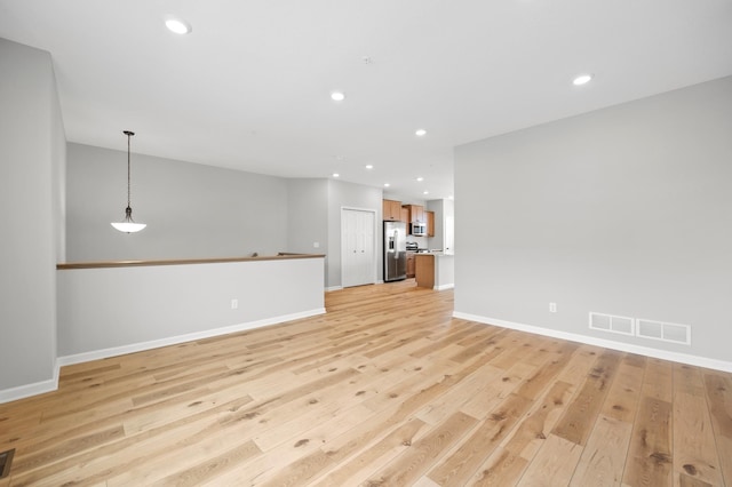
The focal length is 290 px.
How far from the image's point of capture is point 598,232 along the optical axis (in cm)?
343

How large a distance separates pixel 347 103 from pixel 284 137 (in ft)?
4.94

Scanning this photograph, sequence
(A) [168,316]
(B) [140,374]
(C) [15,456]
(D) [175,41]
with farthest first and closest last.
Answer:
(A) [168,316] → (B) [140,374] → (D) [175,41] → (C) [15,456]

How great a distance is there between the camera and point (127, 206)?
16.7 feet

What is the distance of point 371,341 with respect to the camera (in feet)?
11.9

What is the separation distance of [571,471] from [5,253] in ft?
13.7

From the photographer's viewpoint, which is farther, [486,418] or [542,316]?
[542,316]

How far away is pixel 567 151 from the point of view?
364 cm

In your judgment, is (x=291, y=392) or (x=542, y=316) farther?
(x=542, y=316)

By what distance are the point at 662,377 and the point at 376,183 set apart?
21.0 ft

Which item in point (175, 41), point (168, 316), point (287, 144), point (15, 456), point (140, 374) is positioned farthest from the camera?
point (287, 144)

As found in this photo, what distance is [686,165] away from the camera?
9.70 ft

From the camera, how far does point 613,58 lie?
247 centimetres

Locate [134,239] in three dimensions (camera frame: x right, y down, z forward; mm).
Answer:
(-4085, -71, 5156)

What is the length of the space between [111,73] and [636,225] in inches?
218

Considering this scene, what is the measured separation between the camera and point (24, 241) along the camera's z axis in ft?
7.79

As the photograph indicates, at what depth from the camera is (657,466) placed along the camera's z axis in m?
1.63

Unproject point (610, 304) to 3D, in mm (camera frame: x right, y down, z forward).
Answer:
(2816, 706, 3371)

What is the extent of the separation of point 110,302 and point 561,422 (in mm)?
4337

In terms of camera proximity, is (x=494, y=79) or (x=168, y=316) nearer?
(x=494, y=79)

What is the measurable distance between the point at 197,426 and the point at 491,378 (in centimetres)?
237

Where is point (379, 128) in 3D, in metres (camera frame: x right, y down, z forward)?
(0.18, -1.57, 3.99)

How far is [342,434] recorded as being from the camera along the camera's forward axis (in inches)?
74.4
